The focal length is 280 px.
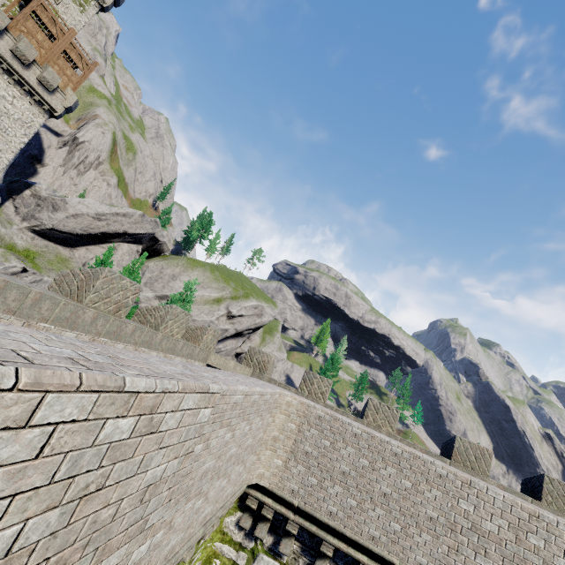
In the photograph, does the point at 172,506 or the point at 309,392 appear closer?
the point at 172,506

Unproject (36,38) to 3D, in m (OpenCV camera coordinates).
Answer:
(-23.84, -23.67, 27.39)

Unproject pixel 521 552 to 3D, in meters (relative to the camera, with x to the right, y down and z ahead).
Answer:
(5.67, 6.40, 6.70)

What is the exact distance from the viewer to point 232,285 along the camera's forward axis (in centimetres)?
5266

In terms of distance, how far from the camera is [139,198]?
222 feet

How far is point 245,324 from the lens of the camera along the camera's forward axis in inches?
2012

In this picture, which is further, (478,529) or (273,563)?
(273,563)

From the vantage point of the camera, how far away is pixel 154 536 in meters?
3.32

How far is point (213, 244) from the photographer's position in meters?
59.8

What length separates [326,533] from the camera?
24.7 ft

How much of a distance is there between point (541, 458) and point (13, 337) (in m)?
109

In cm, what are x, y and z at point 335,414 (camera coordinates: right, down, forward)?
(157, 394, 844)

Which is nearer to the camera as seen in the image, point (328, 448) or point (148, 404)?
point (148, 404)

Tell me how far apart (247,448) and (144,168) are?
80475 mm

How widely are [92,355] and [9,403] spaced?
96cm

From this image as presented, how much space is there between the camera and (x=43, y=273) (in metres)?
33.7

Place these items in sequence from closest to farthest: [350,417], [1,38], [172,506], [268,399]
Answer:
[172,506], [268,399], [350,417], [1,38]

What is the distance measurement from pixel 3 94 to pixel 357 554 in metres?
42.0

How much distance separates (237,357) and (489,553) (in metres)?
54.2

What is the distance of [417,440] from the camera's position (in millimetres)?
71875

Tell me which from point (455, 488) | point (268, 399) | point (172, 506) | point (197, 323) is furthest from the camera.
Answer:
point (197, 323)

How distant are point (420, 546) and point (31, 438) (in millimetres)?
9298

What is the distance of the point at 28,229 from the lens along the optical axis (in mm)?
35344
